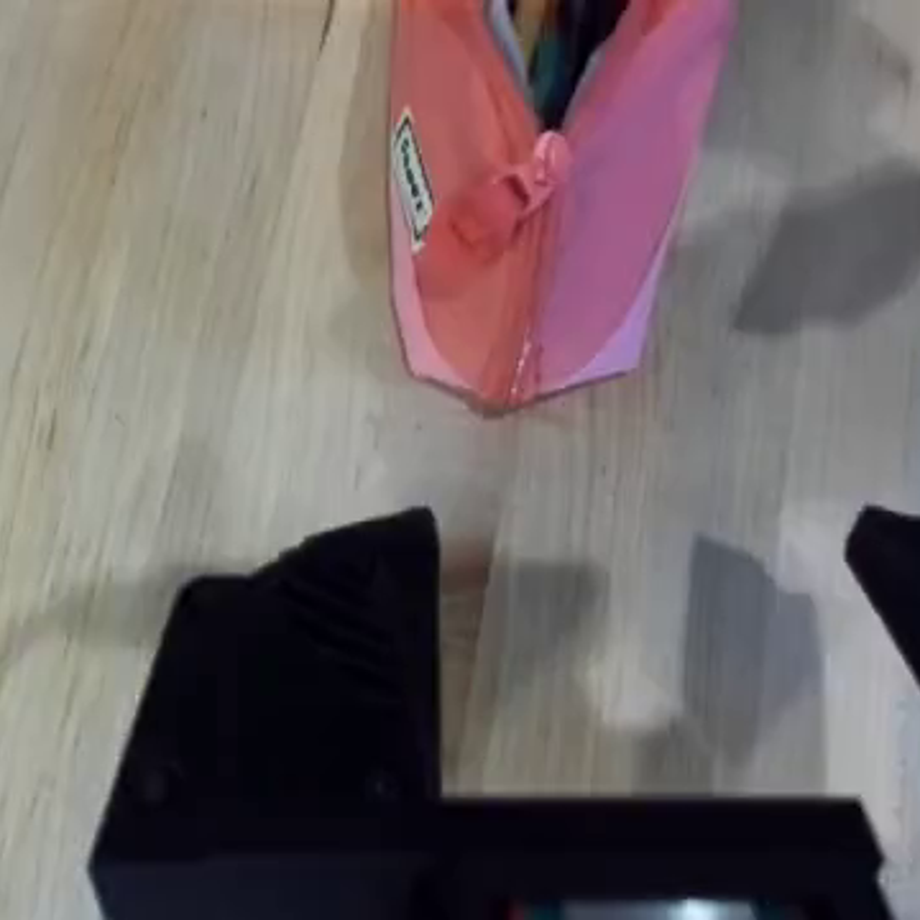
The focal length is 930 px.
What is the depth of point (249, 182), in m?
0.318
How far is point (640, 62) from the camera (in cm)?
23.4
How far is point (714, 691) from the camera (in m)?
0.294
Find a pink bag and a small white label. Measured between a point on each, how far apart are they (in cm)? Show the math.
Pink bag: at (530, 208), depth ~ 22.3 cm
Small white label: at (410, 177), depth ~ 27.8 cm
Difference in the image plane ~ 3.9 cm
Depth difference = 27.8 - 22.3 = 5.5 cm
Distance = sqrt(difference in the image plane**2 + depth difference**2) = sqrt(3.9**2 + 5.5**2) = 6.7 cm
